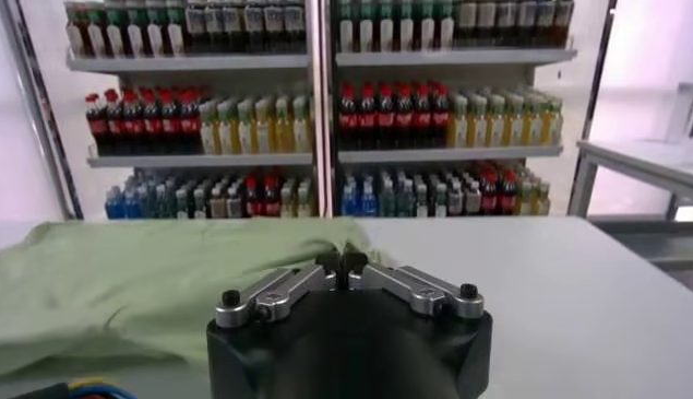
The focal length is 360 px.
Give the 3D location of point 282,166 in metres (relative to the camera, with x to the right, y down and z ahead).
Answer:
(-0.292, -0.148, 1.648)

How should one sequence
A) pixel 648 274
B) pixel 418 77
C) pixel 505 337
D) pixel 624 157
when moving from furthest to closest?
1. pixel 418 77
2. pixel 624 157
3. pixel 648 274
4. pixel 505 337

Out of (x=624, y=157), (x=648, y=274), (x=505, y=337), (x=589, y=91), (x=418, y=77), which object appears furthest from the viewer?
(x=418, y=77)

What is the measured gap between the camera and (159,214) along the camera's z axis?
1.52m

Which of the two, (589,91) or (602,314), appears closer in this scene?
(602,314)

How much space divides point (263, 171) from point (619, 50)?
1.94 meters

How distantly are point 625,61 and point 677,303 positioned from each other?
2.06 metres

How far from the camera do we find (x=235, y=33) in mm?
1342

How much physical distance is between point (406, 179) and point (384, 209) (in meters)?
0.15

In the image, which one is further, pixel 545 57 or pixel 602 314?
pixel 545 57

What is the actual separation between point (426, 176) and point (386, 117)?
1.205 feet

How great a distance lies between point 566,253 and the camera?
0.50 m

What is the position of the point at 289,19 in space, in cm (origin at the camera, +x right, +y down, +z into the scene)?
(-20.8, -65.8, 132.8)

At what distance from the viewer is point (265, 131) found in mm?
1415

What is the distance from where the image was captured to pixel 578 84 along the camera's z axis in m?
1.36

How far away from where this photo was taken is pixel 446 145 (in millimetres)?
1441

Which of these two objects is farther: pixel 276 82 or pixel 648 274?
pixel 276 82

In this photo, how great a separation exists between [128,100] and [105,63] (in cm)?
14.0

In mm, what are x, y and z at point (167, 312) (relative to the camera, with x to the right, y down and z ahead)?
(-186, 117, 374)

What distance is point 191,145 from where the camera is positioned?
57.38 inches

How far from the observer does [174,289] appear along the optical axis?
0.42 meters

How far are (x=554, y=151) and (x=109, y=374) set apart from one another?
1523 mm

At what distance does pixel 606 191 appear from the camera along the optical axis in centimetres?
214.8
